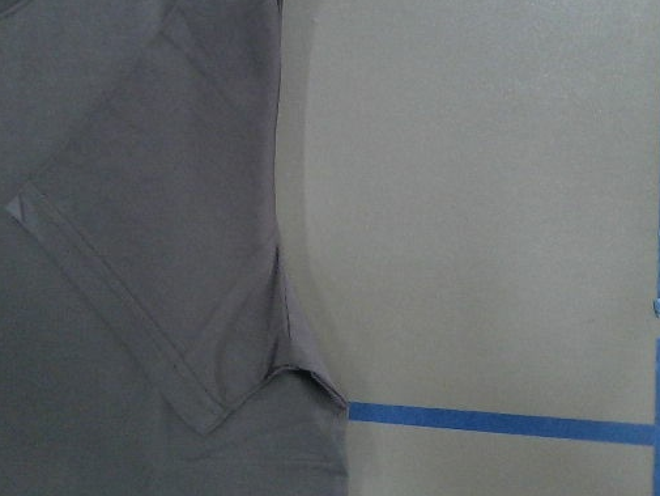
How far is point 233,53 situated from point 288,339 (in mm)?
156

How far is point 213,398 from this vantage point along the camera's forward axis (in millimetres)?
329

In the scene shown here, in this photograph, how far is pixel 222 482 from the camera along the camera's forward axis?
33.1 cm

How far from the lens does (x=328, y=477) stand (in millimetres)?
319

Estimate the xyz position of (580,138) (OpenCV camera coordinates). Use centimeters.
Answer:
(12.0, -5.2, 28.3)

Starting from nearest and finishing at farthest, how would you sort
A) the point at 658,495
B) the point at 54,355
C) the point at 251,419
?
the point at 658,495 < the point at 251,419 < the point at 54,355

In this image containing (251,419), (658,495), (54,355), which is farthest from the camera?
(54,355)

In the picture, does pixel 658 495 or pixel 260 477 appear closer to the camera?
pixel 658 495

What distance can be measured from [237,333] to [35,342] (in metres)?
0.124

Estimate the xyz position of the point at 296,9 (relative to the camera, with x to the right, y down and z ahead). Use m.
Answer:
(-0.018, -0.126, 0.316)

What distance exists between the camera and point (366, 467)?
31.4cm

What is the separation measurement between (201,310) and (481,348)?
14.8cm

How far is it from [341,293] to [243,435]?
0.092 meters

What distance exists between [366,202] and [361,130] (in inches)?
1.47

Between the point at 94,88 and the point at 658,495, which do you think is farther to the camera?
the point at 94,88

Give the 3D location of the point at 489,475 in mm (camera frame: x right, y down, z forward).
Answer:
(78, 112, 299)

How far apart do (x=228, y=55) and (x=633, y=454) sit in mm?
284

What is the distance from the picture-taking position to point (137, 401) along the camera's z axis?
34.0 cm

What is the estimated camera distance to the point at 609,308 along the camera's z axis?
0.926ft

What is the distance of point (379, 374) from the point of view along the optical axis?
0.310 metres

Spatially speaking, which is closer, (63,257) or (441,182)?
(441,182)

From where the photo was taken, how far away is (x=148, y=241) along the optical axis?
1.104 ft

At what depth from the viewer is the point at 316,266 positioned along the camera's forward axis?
0.317 metres
